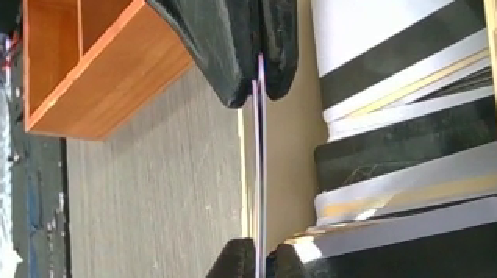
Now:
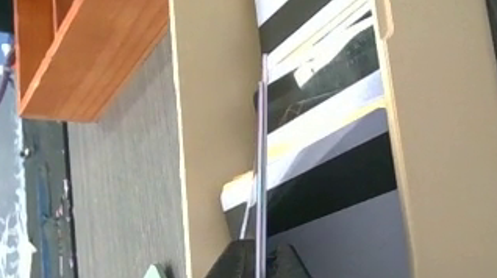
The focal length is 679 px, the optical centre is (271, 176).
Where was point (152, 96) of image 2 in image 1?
[174, 125]
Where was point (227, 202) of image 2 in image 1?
hidden
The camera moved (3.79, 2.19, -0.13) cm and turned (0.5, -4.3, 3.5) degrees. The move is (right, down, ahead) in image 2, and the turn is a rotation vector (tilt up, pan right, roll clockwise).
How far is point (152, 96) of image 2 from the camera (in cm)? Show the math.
Match in image 1: (174, 125)
Lens distortion: small
Without the rotation = (174, 125) rotated by (-0.5, 4.3, -3.5) degrees = (223, 136)
Shift in x = 223 - 152 = 71 px
Pixels from centre = 223 - 271 = -48 px
Depth = (focal length · move right - pixels from centre · move ahead) / shift = (679 · 3.79 - (-48) · (-0.13)) / 71 = (2573.41 - 6.24) / 71 = 2567.17 / 71 = 36.2 cm
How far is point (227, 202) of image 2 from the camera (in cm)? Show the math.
Match in image 1: hidden, so can't triangulate
Depth ≈ 21.9 cm
